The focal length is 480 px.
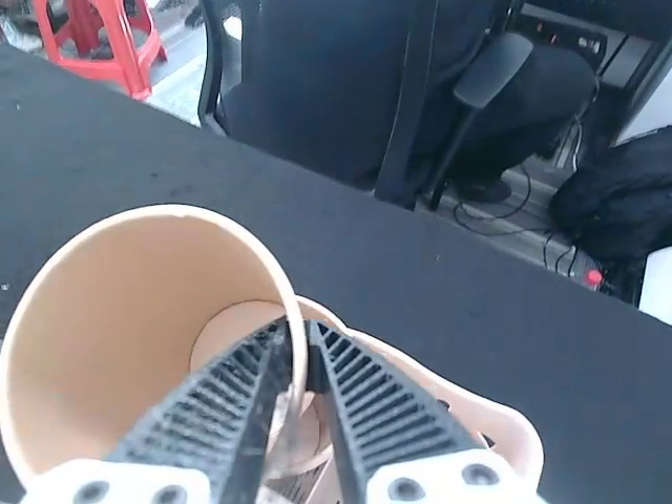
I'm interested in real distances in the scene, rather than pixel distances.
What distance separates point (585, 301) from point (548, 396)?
0.096 metres

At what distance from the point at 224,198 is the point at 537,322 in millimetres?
297

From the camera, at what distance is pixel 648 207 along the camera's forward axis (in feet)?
2.874

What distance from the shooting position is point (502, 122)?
64.7cm

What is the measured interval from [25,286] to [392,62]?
0.440 metres

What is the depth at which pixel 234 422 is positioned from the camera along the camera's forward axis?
91mm

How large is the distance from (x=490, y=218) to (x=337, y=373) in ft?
3.464

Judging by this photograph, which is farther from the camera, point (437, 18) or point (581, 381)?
point (437, 18)

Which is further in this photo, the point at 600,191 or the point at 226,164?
the point at 600,191

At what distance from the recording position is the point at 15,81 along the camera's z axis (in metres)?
0.541

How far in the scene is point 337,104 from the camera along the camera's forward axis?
2.096 feet

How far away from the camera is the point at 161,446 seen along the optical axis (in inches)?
3.31

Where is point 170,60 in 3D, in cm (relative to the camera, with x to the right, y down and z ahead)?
(-53.7, -62.3, 161.4)

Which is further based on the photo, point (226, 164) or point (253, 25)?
point (253, 25)

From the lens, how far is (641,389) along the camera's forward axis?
1.190 ft

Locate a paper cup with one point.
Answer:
(116, 315)

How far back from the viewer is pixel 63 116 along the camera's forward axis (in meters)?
0.511

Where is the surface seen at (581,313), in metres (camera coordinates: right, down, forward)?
(0.209, 0.057, 0.398)
